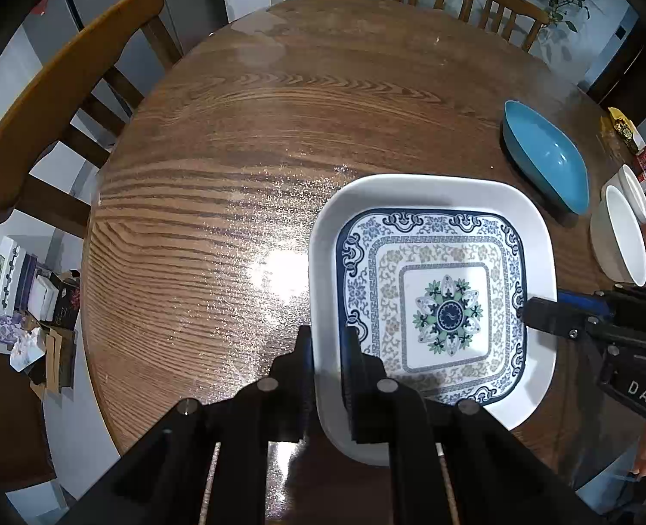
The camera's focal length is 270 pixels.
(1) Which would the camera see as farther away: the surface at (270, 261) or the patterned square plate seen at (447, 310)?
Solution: The surface at (270, 261).
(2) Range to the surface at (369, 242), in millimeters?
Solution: 132 millimeters.
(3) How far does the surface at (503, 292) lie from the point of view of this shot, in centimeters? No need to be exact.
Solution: 13 centimeters.
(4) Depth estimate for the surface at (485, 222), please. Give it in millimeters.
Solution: 135 millimeters.
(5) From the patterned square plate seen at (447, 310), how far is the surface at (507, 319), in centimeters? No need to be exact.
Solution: 4 centimeters.
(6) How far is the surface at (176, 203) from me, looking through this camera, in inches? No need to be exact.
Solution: 7 inches.
